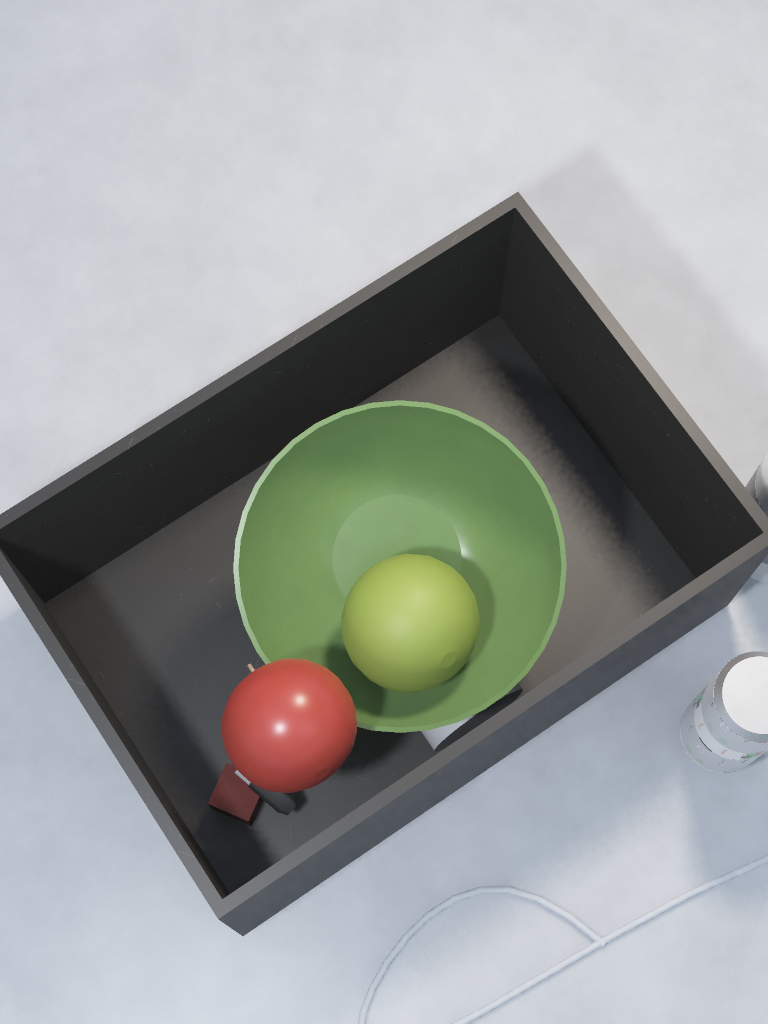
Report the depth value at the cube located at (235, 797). About 111.4 centimetres
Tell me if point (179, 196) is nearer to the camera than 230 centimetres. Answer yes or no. Yes
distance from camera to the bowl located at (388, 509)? About 109.6 centimetres
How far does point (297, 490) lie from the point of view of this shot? About 107.4 centimetres
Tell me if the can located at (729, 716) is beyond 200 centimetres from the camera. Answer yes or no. No
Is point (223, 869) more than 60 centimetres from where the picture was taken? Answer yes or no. Yes
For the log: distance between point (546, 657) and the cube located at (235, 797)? About 22.1 centimetres
